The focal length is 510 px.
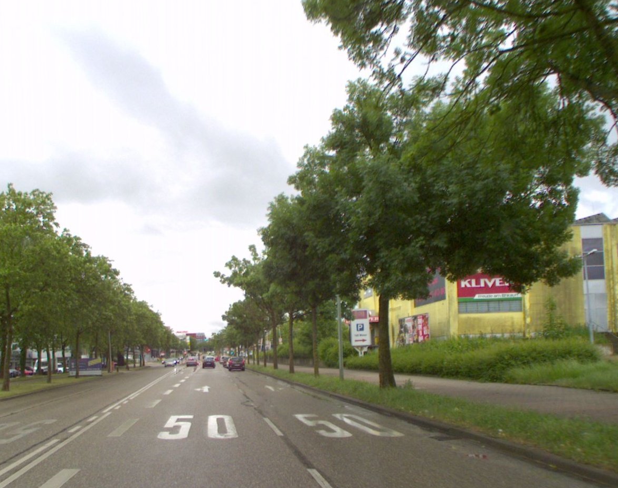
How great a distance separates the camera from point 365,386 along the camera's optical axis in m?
17.2

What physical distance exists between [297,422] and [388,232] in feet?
17.8

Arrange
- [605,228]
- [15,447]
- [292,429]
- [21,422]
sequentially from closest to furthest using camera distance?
[15,447], [292,429], [21,422], [605,228]

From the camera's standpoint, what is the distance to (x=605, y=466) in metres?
6.64

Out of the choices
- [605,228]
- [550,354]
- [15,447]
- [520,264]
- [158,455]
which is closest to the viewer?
[158,455]

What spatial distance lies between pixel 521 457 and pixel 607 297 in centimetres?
4955

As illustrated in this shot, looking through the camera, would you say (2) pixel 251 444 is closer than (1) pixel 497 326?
Yes

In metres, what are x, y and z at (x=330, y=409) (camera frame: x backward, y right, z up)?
(-14.03, 0.58, -4.50)

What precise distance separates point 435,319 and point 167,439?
4609 cm

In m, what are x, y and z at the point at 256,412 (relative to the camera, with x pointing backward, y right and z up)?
(-13.38, -1.40, -4.45)

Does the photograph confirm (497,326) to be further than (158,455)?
Yes

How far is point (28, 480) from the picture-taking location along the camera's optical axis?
533 centimetres

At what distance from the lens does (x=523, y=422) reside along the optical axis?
360 inches

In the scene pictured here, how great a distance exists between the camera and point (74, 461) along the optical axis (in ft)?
21.5

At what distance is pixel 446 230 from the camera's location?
14.7 meters

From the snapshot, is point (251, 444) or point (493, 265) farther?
point (493, 265)

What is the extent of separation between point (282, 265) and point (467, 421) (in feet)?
27.6

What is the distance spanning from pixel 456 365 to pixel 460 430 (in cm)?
1551

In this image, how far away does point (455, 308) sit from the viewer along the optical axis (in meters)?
48.6

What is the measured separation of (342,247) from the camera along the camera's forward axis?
16.0 metres

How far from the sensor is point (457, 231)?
16.9 metres

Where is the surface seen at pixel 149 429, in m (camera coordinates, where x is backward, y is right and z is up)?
(-10.00, -3.36, -3.81)

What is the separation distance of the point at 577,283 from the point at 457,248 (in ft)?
136
